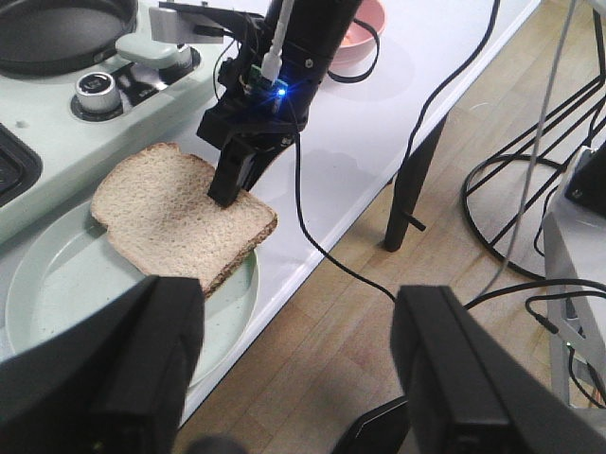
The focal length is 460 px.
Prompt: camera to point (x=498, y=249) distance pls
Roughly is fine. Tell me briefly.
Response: Depth: 1347 mm.

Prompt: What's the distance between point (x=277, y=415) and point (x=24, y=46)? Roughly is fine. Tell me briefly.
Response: Roughly 904 mm.

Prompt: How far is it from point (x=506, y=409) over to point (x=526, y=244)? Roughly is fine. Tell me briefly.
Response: Roughly 1445 mm in a straight line.

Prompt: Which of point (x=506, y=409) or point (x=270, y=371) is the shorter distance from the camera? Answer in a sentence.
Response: Point (x=506, y=409) is the nearer one.

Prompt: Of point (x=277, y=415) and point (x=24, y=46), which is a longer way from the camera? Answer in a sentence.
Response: Point (x=277, y=415) is further away.

